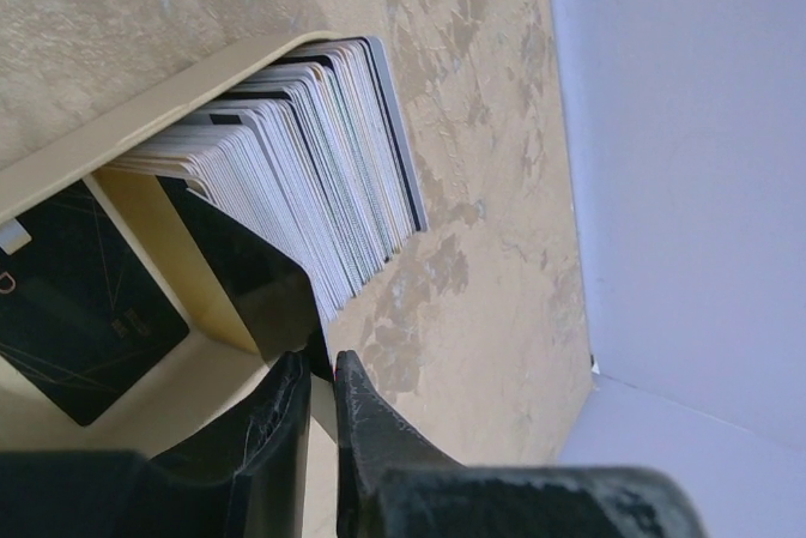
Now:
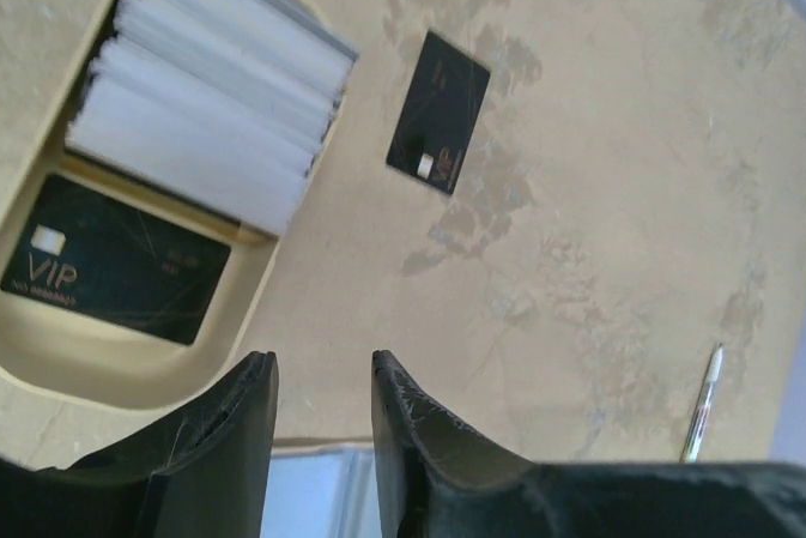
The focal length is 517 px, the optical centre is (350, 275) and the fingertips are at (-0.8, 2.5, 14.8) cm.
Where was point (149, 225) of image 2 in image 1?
[128, 271]
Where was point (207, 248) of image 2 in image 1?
[169, 322]
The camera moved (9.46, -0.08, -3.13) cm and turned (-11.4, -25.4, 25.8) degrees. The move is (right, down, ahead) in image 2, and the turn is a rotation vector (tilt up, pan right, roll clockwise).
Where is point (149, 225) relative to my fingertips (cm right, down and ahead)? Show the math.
Same point in image 1: (128, 271)
Lens distortion: small
With the camera's turn undone = (128, 271) rotated by (11.4, 25.4, -25.8) degrees = (359, 214)
Shift in x = 359 - 149 = 210 px
Pixels from centre = 359 - 350 = 9 px
Depth = (focal length · move right - pixels from centre · move ahead) / shift = (517 · 9.46 - 9 · (-3.13)) / 210 = (4890.82 - (-28.17)) / 210 = 4918.99 / 210 = 23.4 cm
Right of the camera = (x - centre x) · depth / focal length = (149 - 350) · 23.4 / 517 = -9.1 cm
Down from the camera = (y - centre y) · depth / focal length = (225 - 275) · 23.4 / 517 = -2.3 cm
From the fingertips = (right, down, depth) - fingertips = (-9.1, -2.3, 23.4) - (-0.8, 2.5, 14.8) = (-8.3, -4.8, 8.6) cm
If I closed now, would that point be between the fingertips? no
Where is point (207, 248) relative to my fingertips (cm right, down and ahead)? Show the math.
Same point in image 1: (169, 322)
Lens distortion: small
With the camera's turn undone = (169, 322) rotated by (11.4, 25.4, -25.8) degrees = (413, 241)
Shift in x = 413 - 207 = 206 px
Pixels from centre = 413 - 350 = 63 px
Depth = (focal length · move right - pixels from centre · move ahead) / shift = (517 · 9.46 - 63 · (-3.13)) / 206 = (4890.82 - (-197.19)) / 206 = 5088.01 / 206 = 24.7 cm
Right of the camera = (x - centre x) · depth / focal length = (207 - 350) · 24.7 / 517 = -6.8 cm
Down from the camera = (y - centre y) · depth / focal length = (248 - 275) · 24.7 / 517 = -1.3 cm
From the fingertips = (right, down, depth) - fingertips = (-6.8, -1.3, 24.7) - (-0.8, 2.5, 14.8) = (-6.0, -3.8, 9.9) cm
If I closed now, would that point be between the fingertips? no
